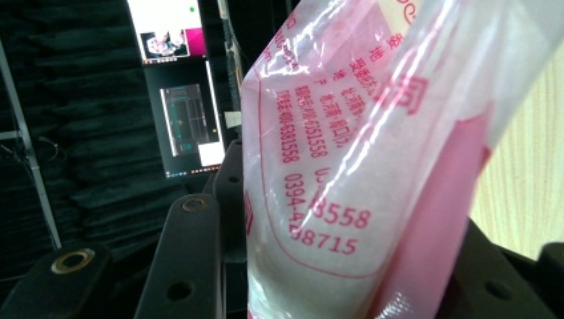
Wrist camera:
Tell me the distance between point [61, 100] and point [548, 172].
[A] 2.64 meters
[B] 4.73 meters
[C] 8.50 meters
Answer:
A
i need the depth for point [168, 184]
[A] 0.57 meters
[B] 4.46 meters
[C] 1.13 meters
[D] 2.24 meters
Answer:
D
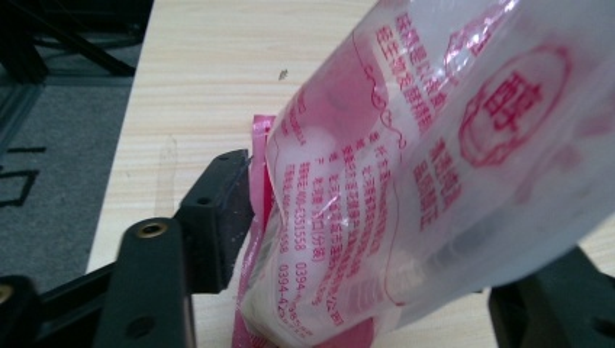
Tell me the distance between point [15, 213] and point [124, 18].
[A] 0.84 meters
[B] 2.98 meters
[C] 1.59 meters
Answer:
A
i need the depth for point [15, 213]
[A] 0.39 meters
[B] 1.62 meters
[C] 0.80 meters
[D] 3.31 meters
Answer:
C
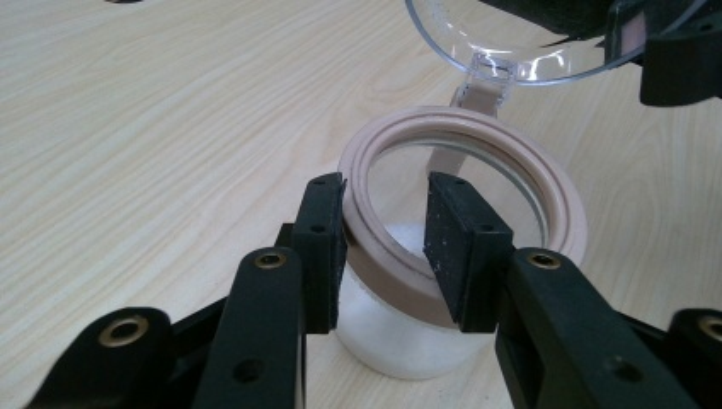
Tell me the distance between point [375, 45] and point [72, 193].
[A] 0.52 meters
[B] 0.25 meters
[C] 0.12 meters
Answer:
B
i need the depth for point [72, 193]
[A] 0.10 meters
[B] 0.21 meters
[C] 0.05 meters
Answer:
B
